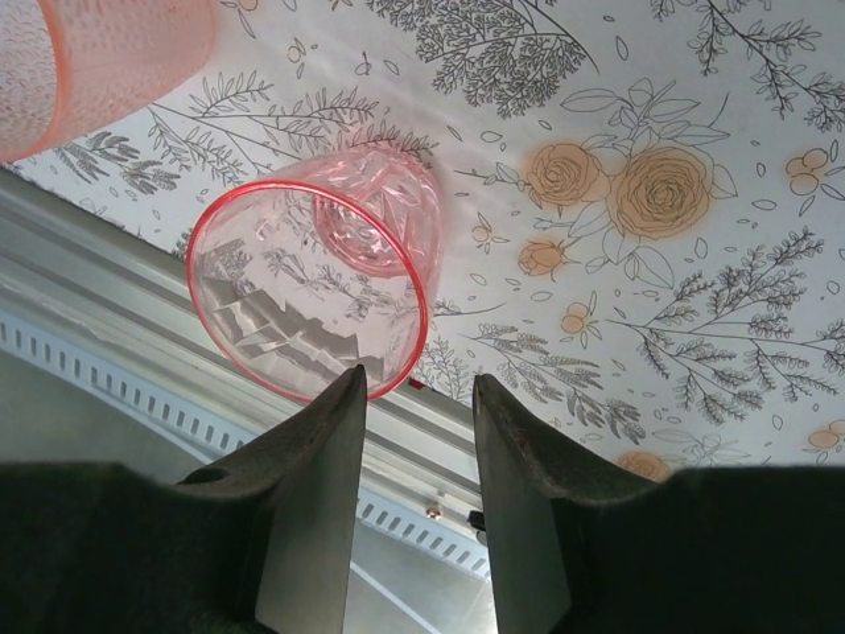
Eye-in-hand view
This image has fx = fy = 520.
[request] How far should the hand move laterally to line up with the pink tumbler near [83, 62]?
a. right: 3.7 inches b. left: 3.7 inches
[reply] b. left: 3.7 inches
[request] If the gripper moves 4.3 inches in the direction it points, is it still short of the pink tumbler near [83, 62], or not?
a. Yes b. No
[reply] b. No
